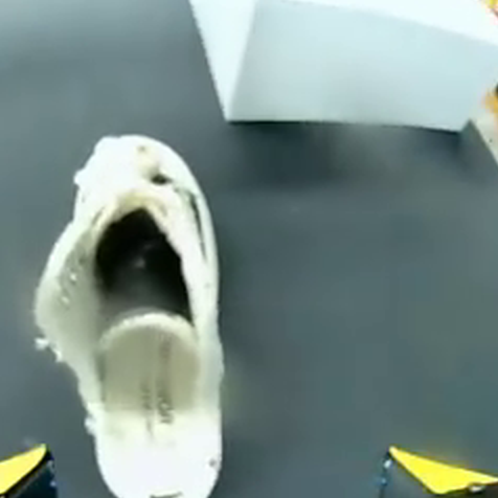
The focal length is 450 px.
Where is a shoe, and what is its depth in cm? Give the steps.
Position in the image: (139, 331)
Opposite edges: (41, 333), (219, 325)
Size in pixels = sqrt((219 - 41)^2 + (333 - 325)^2) = 178 px
Real size: about 8.9 cm
Depth = focal length * real size / size in pixels = 450 * 8.9 / 178 = 22.5 cm
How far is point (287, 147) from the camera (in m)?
0.391
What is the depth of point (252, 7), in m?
0.276
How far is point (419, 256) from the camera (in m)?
0.370
